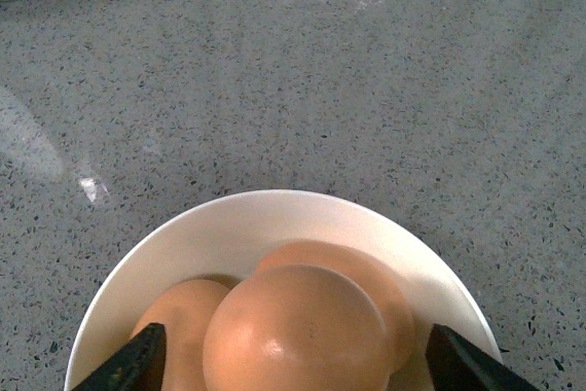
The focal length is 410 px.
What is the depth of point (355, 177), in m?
0.199
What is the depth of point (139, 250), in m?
0.123
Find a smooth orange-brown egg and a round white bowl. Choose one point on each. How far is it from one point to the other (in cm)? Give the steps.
Smooth orange-brown egg: pixel (296, 352), depth ≈ 7.9 cm
Round white bowl: pixel (221, 237), depth ≈ 13.6 cm
Gap in the image plane ≈ 3.0 cm
Depth gap = 13.6 - 7.9 = 5.7 cm
Total distance = sqrt(gap in the image plane^2 + depth gap^2) = sqrt(3.0^2 + 5.7^2) = 6.4 cm
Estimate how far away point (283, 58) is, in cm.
24.6
